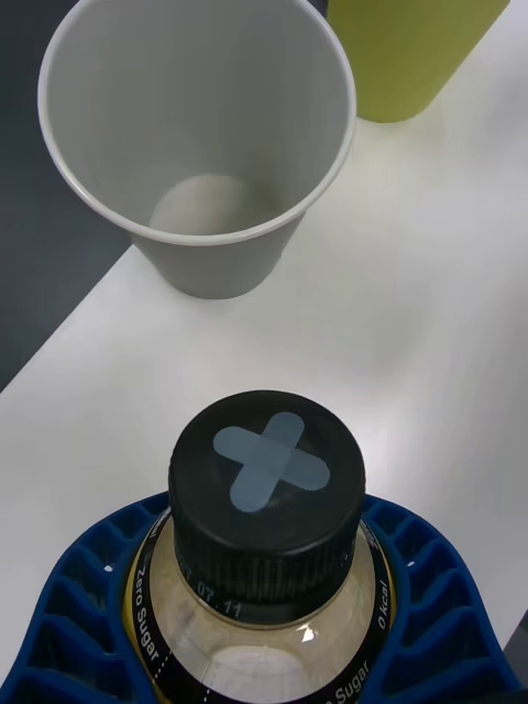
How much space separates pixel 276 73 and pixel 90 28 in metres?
0.142

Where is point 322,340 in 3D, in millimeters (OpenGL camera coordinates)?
(69, 16, -494)

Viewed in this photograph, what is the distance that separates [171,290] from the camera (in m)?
0.487

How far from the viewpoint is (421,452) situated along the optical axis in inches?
18.95

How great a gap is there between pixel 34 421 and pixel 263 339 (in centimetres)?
26.1

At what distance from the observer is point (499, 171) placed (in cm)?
54.6

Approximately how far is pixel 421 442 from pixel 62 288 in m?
0.439

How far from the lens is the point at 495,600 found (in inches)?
18.16

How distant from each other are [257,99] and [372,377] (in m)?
0.306

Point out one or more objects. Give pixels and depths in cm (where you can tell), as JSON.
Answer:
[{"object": "gray bin", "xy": [202, 144], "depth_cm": 46.3}, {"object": "plastic bottle", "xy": [267, 484]}]

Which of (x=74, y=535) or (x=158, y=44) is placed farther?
(x=74, y=535)

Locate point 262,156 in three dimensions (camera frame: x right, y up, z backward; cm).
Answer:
(0.0, 21.0, -45.7)

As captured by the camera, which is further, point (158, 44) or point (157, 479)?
point (157, 479)

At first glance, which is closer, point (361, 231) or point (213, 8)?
point (213, 8)

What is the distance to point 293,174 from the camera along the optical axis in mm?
421

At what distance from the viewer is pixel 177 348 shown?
1.573 ft

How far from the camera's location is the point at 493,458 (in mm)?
486

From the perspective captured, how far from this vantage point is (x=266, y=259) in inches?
15.03
